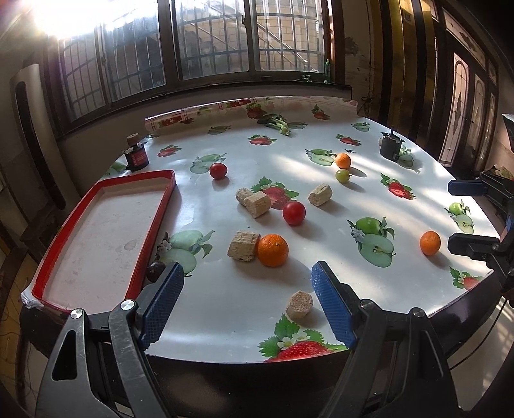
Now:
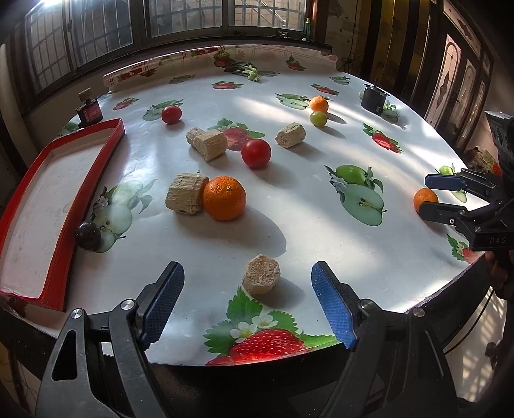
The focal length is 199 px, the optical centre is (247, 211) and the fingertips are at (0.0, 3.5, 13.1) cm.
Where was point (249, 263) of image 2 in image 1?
[292, 296]
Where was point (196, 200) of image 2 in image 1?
[252, 251]
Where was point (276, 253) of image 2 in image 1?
[310, 289]
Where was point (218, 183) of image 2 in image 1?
[269, 240]
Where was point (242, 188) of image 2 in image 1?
[286, 244]
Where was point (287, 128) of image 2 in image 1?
[317, 189]
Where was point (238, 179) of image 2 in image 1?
[283, 236]
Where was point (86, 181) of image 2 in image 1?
[152, 227]
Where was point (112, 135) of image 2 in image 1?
[168, 186]
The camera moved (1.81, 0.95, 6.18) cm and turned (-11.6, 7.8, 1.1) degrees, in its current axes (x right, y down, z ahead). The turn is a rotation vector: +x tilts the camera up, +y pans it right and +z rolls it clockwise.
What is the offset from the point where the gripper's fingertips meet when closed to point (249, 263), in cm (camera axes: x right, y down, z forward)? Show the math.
Same point in image 1: (292, 296)
Lens distortion: too large to triangulate
Depth ≈ 12.7 cm
Right of the camera = (x − centre x) × depth ÷ focal length = (249 − 247) × 12.7 ÷ 199 = 0.1 cm
Down from the camera = (y − centre y) × depth ÷ focal length = (263 − 211) × 12.7 ÷ 199 = 3.3 cm
From the fingertips = (right, down, depth) − fingertips = (0.1, 3.3, 12.7) − (0.0, 3.5, 13.1) = (0.1, -0.2, -0.4) cm
Between the fingers? yes
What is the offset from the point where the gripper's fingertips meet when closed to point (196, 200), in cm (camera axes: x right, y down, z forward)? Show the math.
Same point in image 1: (252, 251)
Lens distortion: too large to triangulate
Depth ≈ 15.6 cm
Right of the camera = (x − centre x) × depth ÷ focal length = (196 − 247) × 15.6 ÷ 199 = -4.0 cm
Down from the camera = (y − centre y) × depth ÷ focal length = (200 − 211) × 15.6 ÷ 199 = -0.9 cm
From the fingertips = (right, down, depth) − fingertips = (-4.0, -0.9, 15.6) − (0.0, 3.5, 13.1) = (-4.0, -4.4, 2.5) cm
Between the fingers? no
